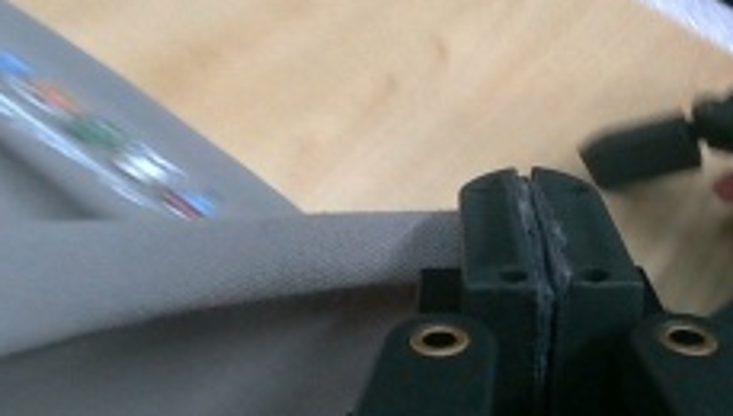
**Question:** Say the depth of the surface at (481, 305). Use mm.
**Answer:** It's about 80 millimetres away.

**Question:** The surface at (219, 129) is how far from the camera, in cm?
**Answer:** The depth is 26.6 centimetres.

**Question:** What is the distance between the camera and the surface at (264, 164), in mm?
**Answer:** About 258 millimetres.

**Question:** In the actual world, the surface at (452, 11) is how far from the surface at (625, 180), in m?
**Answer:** ~0.121 metres

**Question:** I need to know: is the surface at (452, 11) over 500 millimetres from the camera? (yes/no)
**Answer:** no

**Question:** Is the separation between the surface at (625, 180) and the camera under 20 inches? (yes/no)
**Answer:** yes

